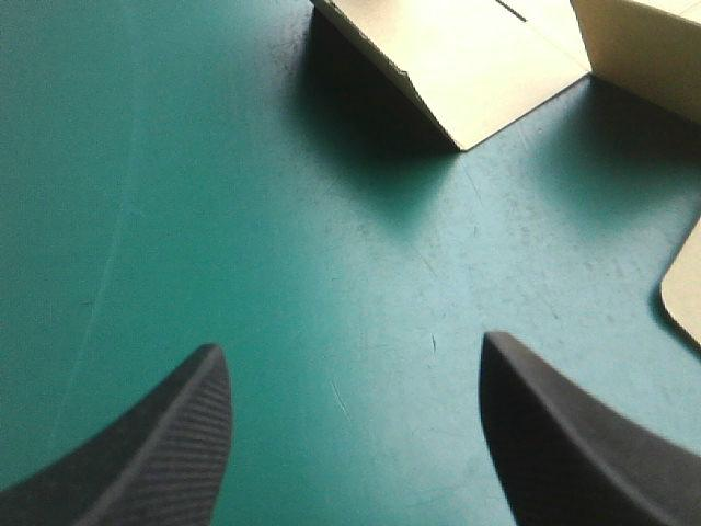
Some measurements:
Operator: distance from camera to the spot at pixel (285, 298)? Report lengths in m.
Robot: Looks like 0.290 meters.
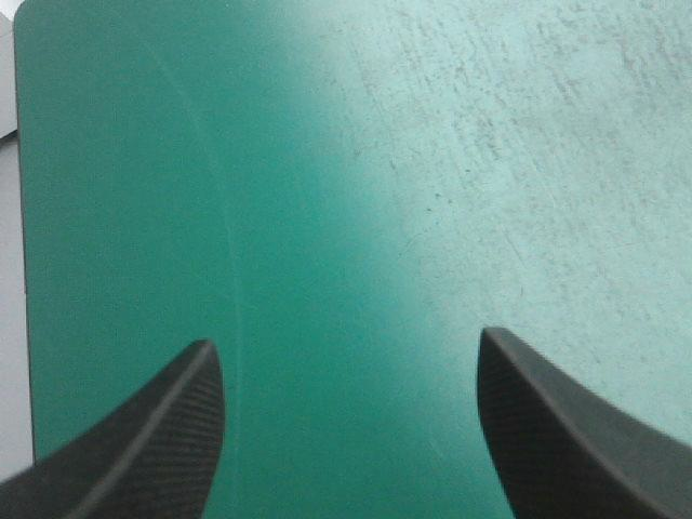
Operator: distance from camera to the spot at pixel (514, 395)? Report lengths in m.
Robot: Looks like 0.096 meters.
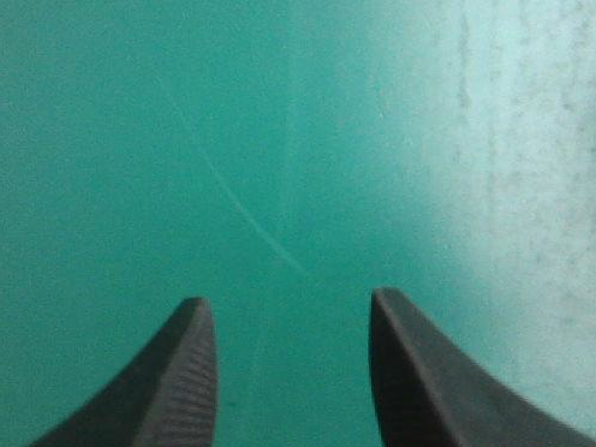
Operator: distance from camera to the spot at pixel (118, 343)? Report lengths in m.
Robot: Looks like 0.266 meters.
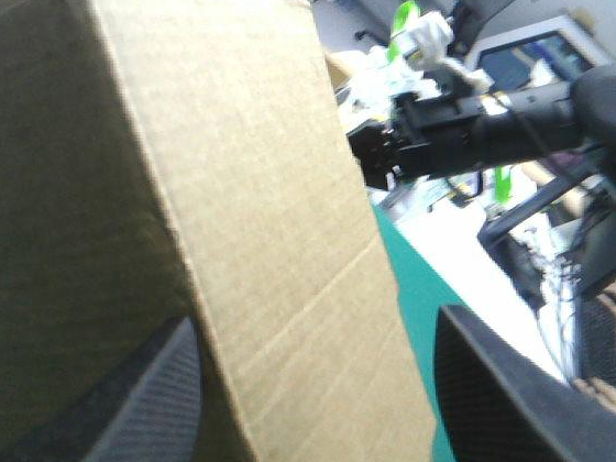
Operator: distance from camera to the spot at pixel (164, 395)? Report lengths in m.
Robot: Looks like 0.096 meters.
